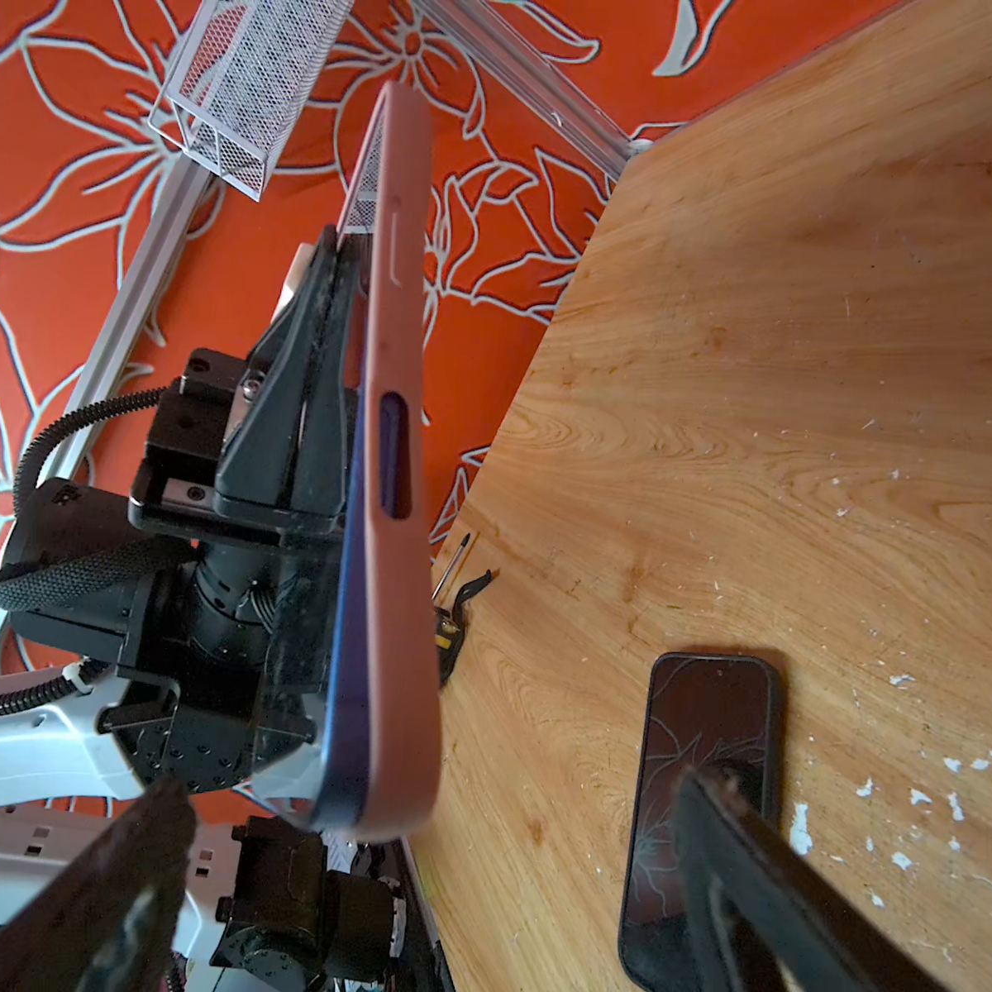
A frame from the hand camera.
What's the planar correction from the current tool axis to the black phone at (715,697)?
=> 14.8 cm right; 13.6 cm down.
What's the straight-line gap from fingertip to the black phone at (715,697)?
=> Approximately 24.9 cm.
